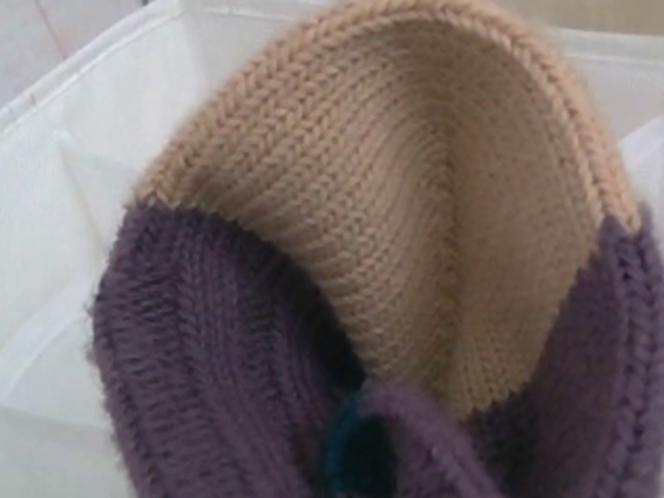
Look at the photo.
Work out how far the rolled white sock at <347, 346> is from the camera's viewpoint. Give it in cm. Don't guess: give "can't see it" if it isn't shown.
can't see it
